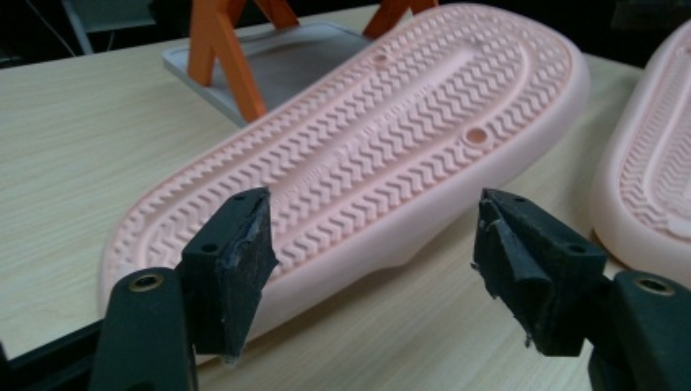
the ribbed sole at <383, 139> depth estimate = 0.165 m
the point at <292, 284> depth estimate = 0.125 m
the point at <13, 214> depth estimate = 0.210 m
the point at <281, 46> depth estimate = 0.425 m
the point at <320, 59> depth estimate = 0.398 m
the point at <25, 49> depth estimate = 1.685 m
